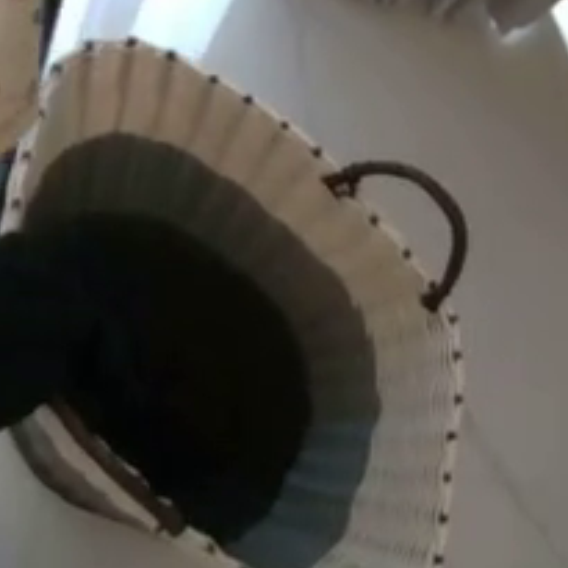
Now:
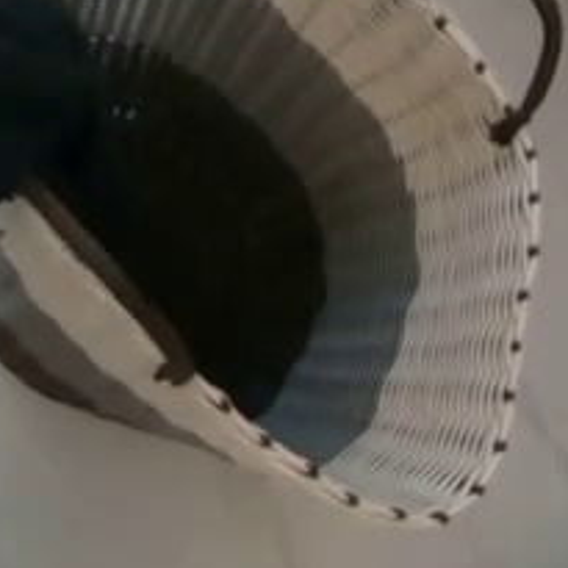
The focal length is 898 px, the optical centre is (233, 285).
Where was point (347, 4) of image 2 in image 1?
[304, 199]
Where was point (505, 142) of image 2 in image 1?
[433, 309]
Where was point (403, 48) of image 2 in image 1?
[349, 234]
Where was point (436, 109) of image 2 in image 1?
[380, 278]
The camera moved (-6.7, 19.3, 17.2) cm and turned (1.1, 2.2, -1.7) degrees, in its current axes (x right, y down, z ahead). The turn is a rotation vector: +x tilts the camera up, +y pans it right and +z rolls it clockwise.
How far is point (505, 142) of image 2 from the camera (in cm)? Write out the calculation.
Same point in image 1: (433, 309)
Lens distortion: small
Without the rotation = (433, 309) rotated by (-1.1, -2.2, 1.7) degrees = (396, 331)
Parallax in y = 331 - 142 = 189 px
Pixels from centre = 331 - 285 = 46 px
Depth = (focal length × move down - pixels from centre × move ahead) / parallax = (898 × 19.3 - 46 × 17.2) / 189 = (17331.4 - 791.2) / 189 = 16540.2 / 189 = 87.5 cm
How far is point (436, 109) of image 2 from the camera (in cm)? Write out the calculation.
Same point in image 1: (380, 278)
Lens distortion: small
Without the rotation = (380, 278) rotated by (-1.1, -2.2, 1.7) degrees = (345, 299)
Parallax in y = 299 - 109 = 190 px
Pixels from centre = 299 - 285 = 14 px
Depth = (focal length × move down - pixels from centre × move ahead) / parallax = (898 × 19.3 - 14 × 17.2) / 190 = (17331.4 - 240.8) / 190 = 17090.6 / 190 = 90.0 cm
